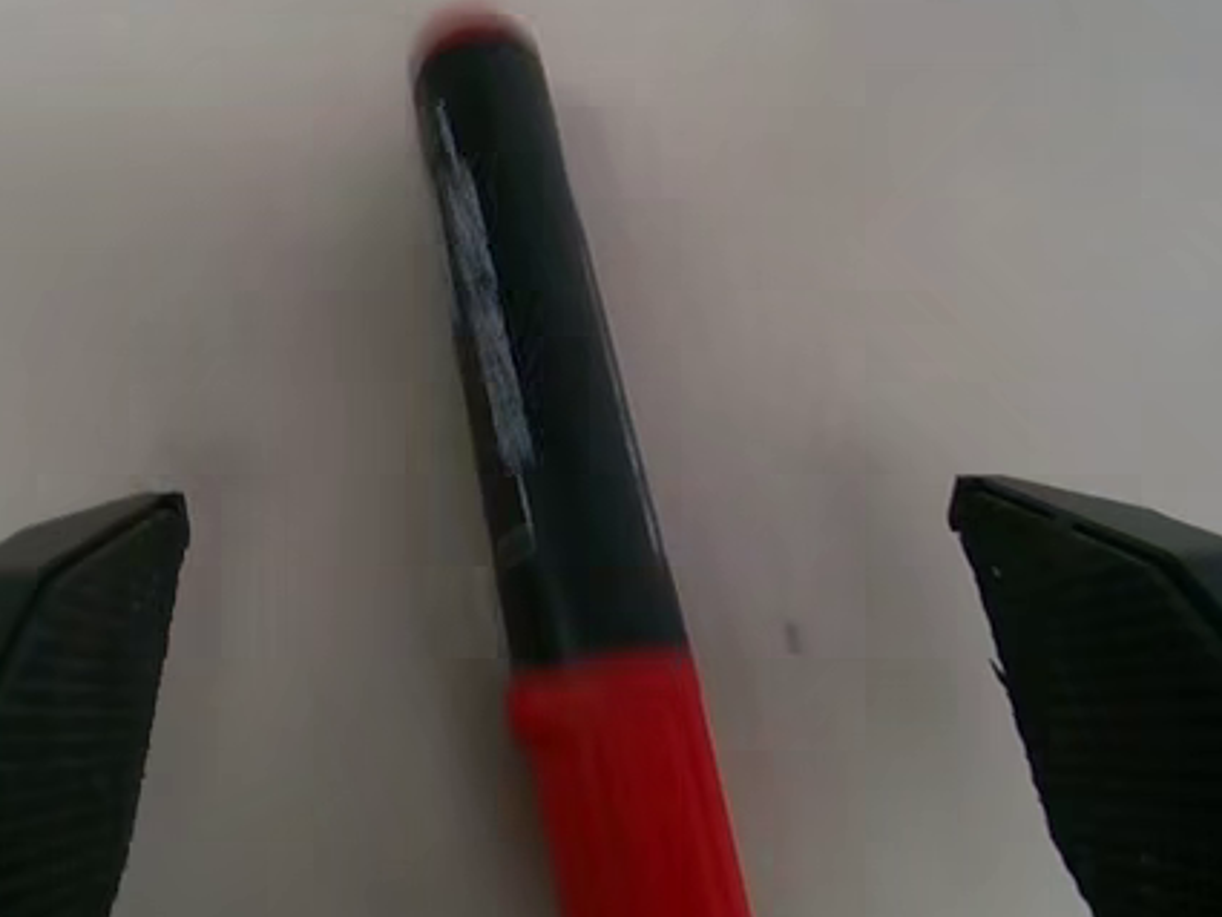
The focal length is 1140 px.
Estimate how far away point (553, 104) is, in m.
0.154
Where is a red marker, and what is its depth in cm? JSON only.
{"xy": [608, 717], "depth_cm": 10.3}
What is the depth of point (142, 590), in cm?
9.3
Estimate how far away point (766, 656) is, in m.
0.115
